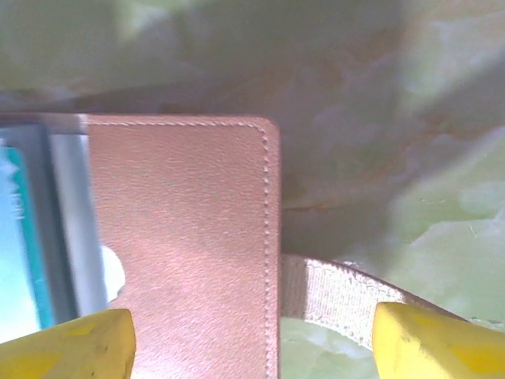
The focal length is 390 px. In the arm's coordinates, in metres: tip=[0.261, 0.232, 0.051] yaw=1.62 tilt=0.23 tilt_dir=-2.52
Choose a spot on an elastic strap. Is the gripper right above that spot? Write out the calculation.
Elastic strap: pixel (334, 297)
Spot straight below the gripper: (265, 262)
Gap right in the picture ≈ 0.022 m
Gap up in the picture ≈ -0.016 m
Picture right, in the arm's axes = (cos(yaw), sin(yaw)) = (cos(1.62), sin(1.62)) = (-0.049, 0.999)
Picture up, in the arm's axes = (-sin(yaw), cos(yaw)) = (-0.999, -0.049)
Move = gap right × picture right + gap up × picture up = 0.022 × (-0.049, 0.999) + (-0.016) × (-0.999, -0.049) = (0.015, 0.023) m
New position = tip + move = (0.261, 0.232) + (0.015, 0.023) = (0.276, 0.255) m
Length of the move = √(0.015² + 0.023²) = 0.027 m
Lined up (within 0.02 m)? 0.027 ≥ 0.02, so no
